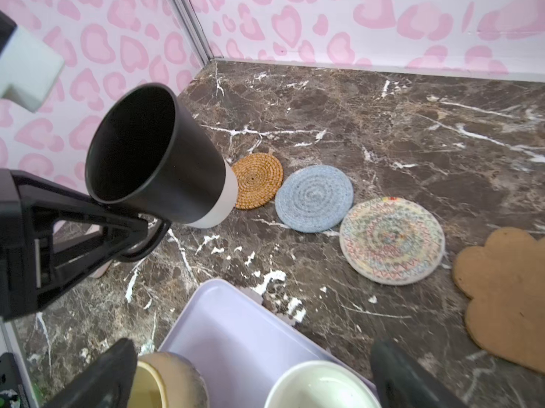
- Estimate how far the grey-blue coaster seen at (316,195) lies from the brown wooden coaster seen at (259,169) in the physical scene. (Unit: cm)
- 11.1 centimeters
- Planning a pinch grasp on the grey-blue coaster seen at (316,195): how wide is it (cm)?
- 10.2 centimeters
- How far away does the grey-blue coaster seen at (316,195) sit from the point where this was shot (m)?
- 0.351 meters
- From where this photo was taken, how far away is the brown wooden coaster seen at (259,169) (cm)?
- 41.6 centimeters
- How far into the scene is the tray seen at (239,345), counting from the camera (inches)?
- 11.5 inches
